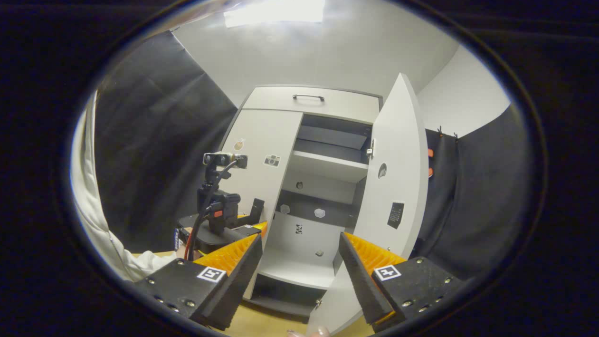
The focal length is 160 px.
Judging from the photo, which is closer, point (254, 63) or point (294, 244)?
point (294, 244)

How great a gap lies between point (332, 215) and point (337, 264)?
0.251 meters

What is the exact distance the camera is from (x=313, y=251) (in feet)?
1.953

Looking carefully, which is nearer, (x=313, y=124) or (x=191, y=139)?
(x=313, y=124)

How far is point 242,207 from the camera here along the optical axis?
406 millimetres

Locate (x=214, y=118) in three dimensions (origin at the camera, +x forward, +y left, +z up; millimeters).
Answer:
(983, 654, 445)

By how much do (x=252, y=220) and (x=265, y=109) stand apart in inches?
16.97

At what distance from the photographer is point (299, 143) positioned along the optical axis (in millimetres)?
736

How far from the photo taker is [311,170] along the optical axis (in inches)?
24.03

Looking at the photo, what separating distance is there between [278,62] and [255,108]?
0.998 metres

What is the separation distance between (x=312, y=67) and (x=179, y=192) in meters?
1.532

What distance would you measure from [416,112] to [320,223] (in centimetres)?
60.8

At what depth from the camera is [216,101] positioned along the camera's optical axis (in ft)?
3.129

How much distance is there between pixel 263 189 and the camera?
41.2cm

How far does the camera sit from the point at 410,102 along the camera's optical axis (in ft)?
0.536

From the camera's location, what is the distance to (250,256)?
4.05 inches

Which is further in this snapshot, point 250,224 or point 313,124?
point 313,124

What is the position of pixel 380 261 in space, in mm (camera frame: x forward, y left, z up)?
(78, -58, -75)

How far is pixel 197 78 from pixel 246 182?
946 mm

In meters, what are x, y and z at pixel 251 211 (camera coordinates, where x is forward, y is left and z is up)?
(0.372, 0.125, -0.127)

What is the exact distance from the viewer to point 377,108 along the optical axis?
0.437m

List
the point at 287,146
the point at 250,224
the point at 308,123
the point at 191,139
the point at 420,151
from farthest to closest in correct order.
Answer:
the point at 191,139, the point at 308,123, the point at 287,146, the point at 250,224, the point at 420,151

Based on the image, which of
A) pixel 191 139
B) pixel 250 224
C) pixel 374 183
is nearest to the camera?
pixel 374 183
